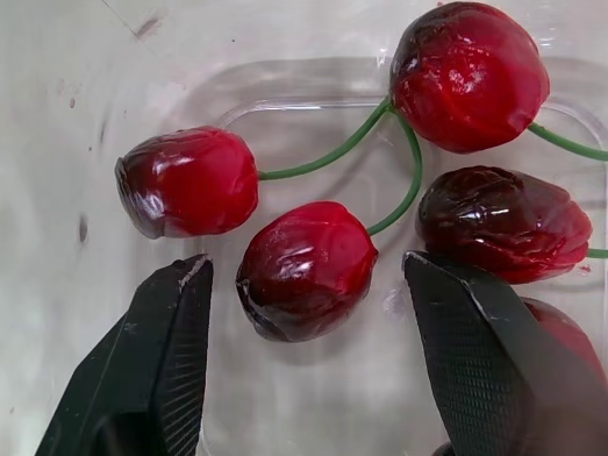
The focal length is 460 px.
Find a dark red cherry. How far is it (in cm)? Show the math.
Pixel: (298, 283)
Opposite edges: (245, 309), (367, 235)
Size in the image = √((367 - 245)² + (309 - 235)²) = 143 px
Real size ≈ 2.9 cm
Depth = focal length × real size / size in the image = 460 × 2.9 / 143 = 9.3 cm
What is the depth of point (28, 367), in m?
0.124
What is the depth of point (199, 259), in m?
0.110
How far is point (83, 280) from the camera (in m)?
0.122
